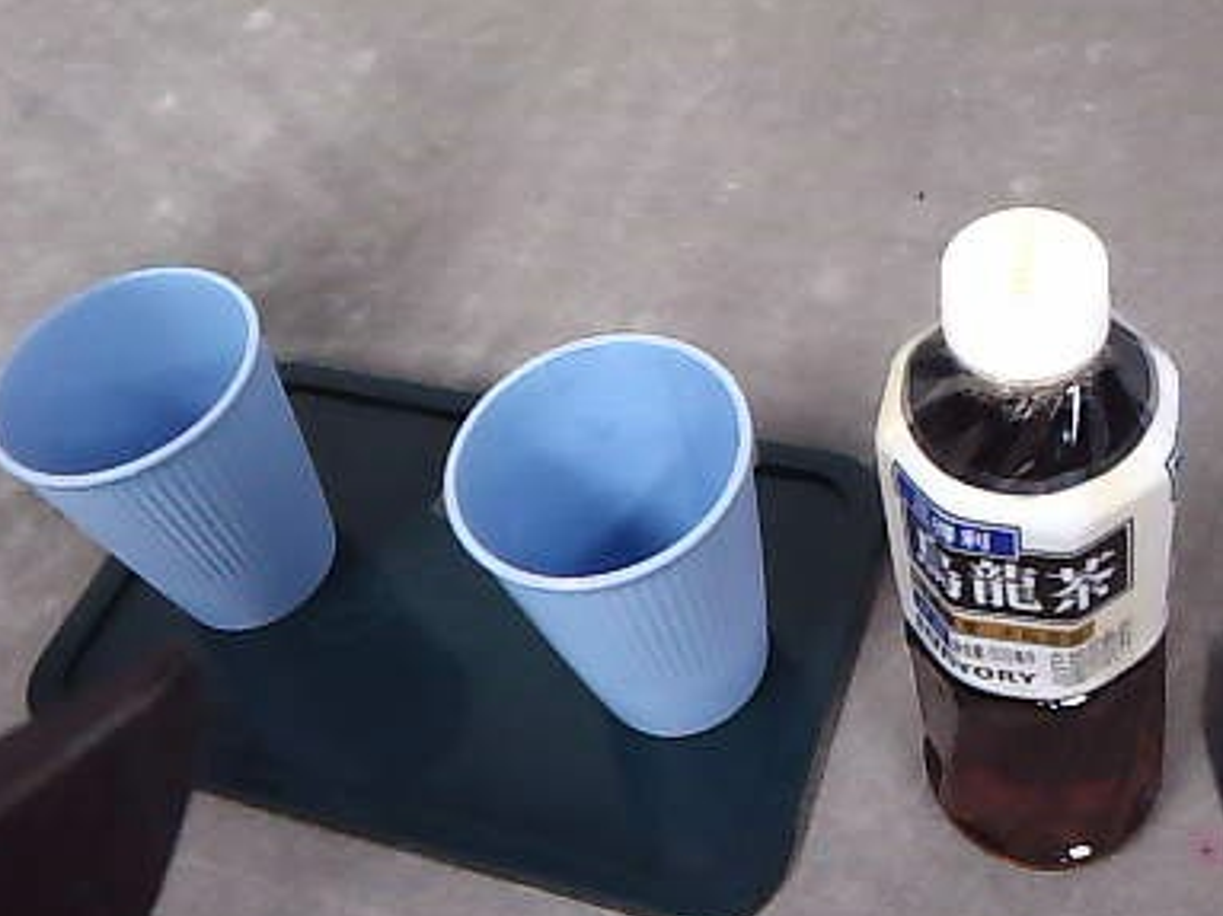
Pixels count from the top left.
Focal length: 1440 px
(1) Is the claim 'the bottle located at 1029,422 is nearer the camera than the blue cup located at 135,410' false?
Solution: No.
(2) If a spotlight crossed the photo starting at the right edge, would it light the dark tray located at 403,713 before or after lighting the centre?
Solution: After.
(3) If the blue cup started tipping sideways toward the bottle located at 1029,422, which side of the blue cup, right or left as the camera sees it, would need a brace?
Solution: Right.
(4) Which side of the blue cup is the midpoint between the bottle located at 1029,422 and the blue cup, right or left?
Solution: Right.
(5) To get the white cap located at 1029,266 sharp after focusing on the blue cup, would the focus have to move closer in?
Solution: Yes.
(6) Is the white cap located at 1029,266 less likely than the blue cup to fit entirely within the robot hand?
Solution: No.
